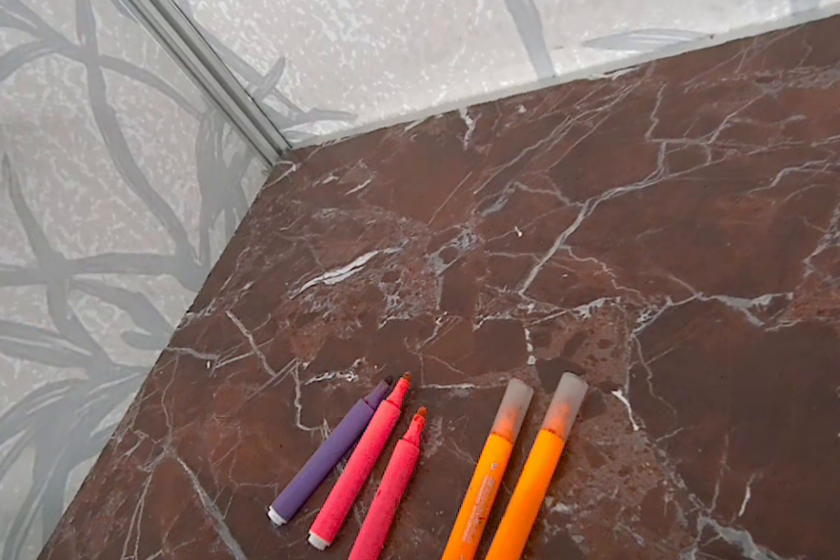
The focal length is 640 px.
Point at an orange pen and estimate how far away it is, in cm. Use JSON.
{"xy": [543, 459], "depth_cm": 34.7}
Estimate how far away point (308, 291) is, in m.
0.598
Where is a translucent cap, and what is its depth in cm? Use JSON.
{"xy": [568, 395], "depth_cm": 36.2}
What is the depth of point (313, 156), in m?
0.758
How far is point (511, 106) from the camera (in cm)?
57.7
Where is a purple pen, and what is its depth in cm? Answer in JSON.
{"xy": [346, 435], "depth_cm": 44.6}
